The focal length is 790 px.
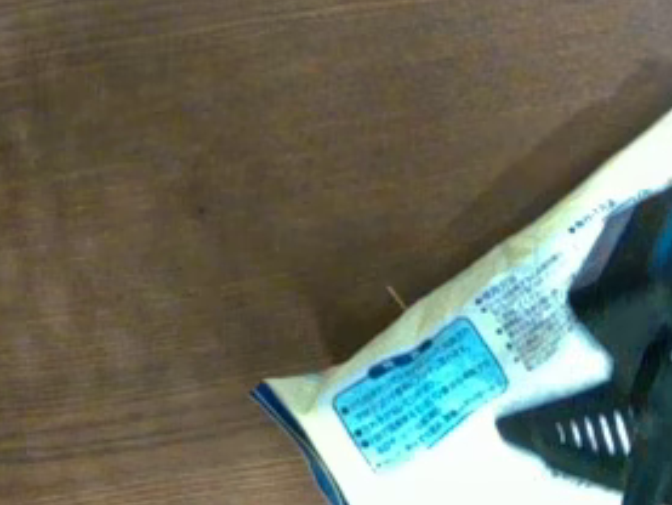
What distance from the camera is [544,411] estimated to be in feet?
0.815

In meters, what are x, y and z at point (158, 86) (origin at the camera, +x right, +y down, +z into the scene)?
(-0.076, -0.071, 0.337)

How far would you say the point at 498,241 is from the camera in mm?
325

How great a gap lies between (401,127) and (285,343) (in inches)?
4.02

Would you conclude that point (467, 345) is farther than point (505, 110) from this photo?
No

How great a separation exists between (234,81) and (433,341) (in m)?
0.140

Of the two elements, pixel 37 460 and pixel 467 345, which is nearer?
pixel 467 345

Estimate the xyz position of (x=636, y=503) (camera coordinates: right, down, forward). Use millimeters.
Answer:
(61, 51, 160)

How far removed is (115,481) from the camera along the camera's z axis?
1.058ft

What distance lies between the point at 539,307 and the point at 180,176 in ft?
0.511

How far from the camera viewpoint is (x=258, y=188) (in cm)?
33.1

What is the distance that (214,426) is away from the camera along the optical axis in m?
0.323

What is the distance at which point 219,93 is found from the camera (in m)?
0.335

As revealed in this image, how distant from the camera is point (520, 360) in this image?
0.285 meters

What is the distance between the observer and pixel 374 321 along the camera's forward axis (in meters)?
0.324

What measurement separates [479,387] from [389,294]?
0.060 meters

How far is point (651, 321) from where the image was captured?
0.468 feet

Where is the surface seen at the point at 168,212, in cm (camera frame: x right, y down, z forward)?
(-7.0, -1.7, 33.1)

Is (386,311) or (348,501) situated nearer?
(348,501)

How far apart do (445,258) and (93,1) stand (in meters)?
0.188

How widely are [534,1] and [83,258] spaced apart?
0.722 feet
